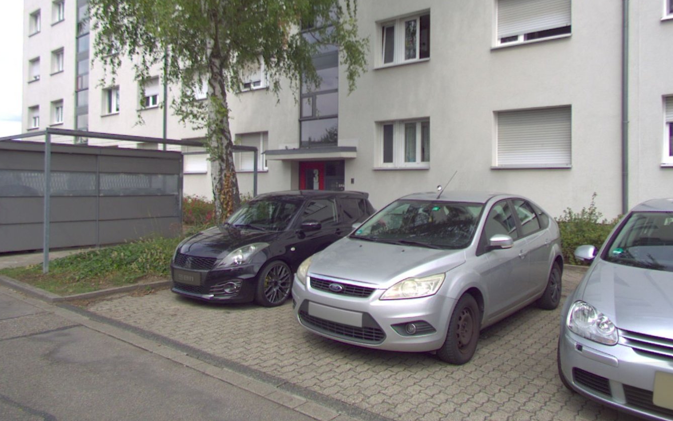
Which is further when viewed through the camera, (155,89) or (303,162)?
(155,89)

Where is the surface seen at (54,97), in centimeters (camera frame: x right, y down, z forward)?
(-1576, -612, 2739)

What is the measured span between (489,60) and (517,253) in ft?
25.3

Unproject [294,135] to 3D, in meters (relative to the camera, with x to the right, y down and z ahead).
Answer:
(-1.32, -2.30, 15.73)

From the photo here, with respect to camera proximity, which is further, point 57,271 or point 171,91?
point 171,91

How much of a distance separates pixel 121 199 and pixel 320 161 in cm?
604

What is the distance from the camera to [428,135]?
13.4 m

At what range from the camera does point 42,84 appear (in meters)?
28.4

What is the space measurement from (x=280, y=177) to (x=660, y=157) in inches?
409

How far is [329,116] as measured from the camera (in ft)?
57.2

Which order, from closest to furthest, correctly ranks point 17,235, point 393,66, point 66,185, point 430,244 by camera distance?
point 430,244 < point 17,235 < point 66,185 < point 393,66

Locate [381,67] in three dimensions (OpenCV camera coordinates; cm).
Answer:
(123, -382, 1355)

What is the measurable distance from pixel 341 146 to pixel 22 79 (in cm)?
2589

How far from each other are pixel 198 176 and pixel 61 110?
13.5 metres

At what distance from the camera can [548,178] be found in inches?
432

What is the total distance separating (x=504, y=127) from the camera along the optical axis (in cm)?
1181

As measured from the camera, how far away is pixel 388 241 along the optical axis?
5329 millimetres

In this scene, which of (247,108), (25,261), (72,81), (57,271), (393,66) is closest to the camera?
(57,271)

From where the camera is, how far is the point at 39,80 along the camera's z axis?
93.8 feet

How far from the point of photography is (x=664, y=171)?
962 cm

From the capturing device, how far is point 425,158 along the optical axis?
13413mm

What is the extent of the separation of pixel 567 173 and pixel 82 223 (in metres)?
10.7

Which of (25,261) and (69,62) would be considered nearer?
(25,261)
